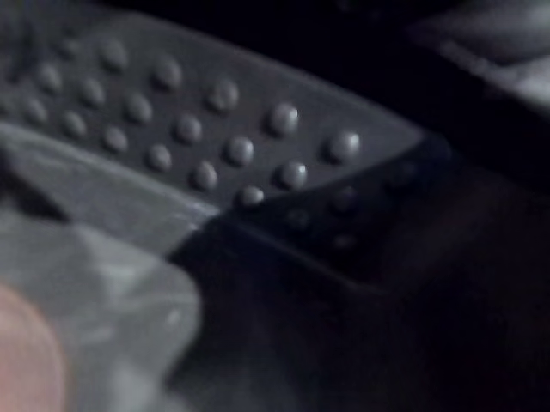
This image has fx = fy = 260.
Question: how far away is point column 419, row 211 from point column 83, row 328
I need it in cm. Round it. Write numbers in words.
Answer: seventeen centimetres

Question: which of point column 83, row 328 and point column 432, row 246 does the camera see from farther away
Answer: point column 83, row 328

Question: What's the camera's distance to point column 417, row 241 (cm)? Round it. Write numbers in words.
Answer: eight centimetres

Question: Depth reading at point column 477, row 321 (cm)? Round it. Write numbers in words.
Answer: ten centimetres

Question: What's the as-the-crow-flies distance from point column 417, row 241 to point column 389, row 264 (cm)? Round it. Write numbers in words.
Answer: one centimetre

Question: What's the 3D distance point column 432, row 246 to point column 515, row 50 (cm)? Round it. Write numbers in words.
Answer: seven centimetres

